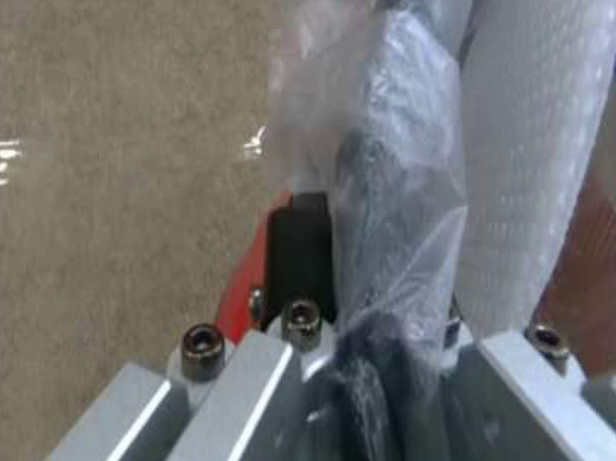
Taking depth into account, pixel (37, 225) and pixel (82, 239) are 4 cm apart.
The camera is separated from pixel (183, 203) by 47 cm.
The distance between the lens and pixel (37, 225) is 44 cm.
The estimated depth of pixel (82, 239) from the camera is 44 cm.
Pixel (72, 37) has a depth from the camera of 51 cm.
The straight-line distance between pixel (116, 127) and pixel (183, 203) is 9 cm.
As far as I can tell, pixel (121, 1) is 54 cm from the camera.
The real-world distance between pixel (214, 145) and pixel (72, 37) is approximately 18 cm.
